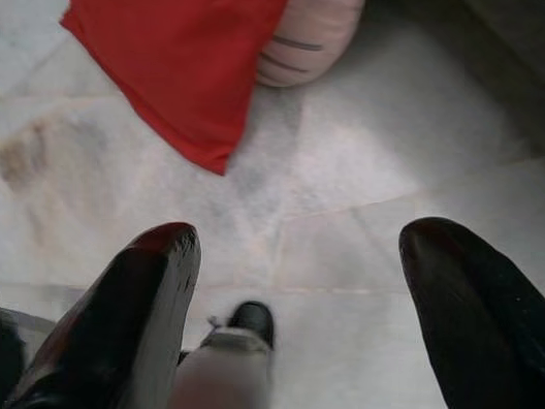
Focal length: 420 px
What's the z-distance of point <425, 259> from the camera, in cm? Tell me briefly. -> From the lens, point <425, 259> is about 9.0 centimeters away.
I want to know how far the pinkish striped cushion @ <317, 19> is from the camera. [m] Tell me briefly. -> Looking through the camera, the pinkish striped cushion @ <317, 19> is about 0.473 meters away.
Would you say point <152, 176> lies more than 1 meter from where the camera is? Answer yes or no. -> No
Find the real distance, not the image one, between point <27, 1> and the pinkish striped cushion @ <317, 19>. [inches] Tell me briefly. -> A string stretched from point <27, 1> to the pinkish striped cushion @ <317, 19> would measure 23.1 inches.
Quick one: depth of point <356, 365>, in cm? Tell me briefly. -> From where the picture was taken, point <356, 365> is about 59.1 centimeters away.
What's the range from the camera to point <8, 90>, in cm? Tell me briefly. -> Measured from the camera, point <8, 90> is 71.9 centimeters away.
